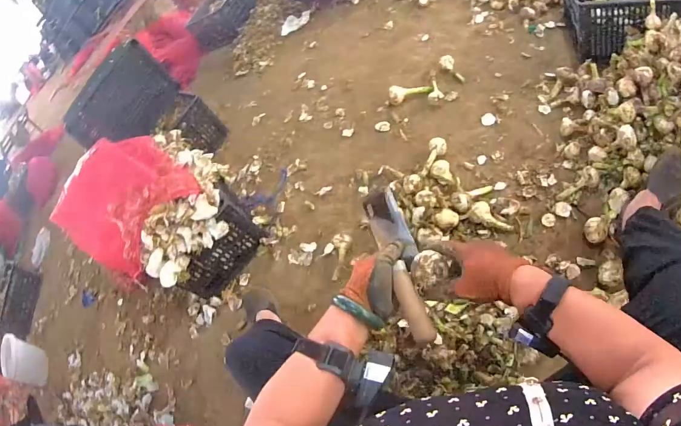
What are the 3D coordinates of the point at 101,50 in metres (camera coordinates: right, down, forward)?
(-2.487, -1.494, 2.939)

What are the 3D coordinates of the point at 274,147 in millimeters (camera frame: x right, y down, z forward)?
(-231, -221, 1269)

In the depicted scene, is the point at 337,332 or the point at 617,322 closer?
the point at 617,322

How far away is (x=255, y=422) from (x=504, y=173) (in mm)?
765

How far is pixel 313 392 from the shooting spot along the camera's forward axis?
1.166 ft

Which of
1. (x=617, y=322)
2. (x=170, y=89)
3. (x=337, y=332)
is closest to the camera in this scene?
(x=617, y=322)

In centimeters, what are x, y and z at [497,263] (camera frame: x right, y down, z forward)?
(17.8, 6.2, 40.1)

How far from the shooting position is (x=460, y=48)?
1.09 metres

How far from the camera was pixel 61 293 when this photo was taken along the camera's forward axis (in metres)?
1.38

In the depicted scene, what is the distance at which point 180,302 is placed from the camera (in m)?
1.12

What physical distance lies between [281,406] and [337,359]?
0.288 feet

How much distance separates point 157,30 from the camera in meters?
1.99

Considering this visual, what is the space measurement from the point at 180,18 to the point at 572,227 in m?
2.29

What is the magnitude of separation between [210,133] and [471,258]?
120.7cm

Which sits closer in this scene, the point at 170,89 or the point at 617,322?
the point at 617,322

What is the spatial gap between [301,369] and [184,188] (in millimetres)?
638

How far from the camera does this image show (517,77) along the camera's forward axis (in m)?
0.96

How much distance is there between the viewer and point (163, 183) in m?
0.88

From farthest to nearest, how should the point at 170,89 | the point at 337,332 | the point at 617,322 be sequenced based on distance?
the point at 170,89 > the point at 337,332 > the point at 617,322

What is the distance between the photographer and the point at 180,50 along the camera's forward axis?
1786 mm

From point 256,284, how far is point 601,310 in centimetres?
89.5

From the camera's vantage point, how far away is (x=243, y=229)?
3.427ft

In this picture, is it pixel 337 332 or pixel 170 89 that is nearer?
pixel 337 332
